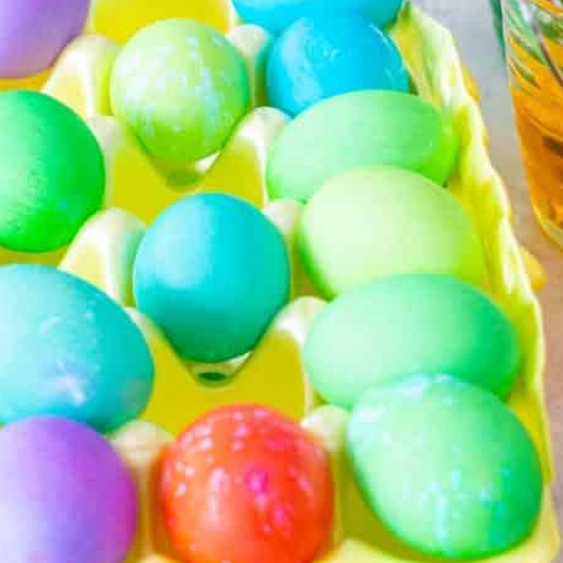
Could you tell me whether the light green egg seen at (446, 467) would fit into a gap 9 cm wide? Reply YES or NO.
YES
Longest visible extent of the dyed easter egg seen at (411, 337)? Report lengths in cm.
5.5 cm
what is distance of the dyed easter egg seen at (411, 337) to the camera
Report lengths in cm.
75.3 cm
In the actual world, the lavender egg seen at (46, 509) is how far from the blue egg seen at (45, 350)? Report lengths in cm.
5.1 cm
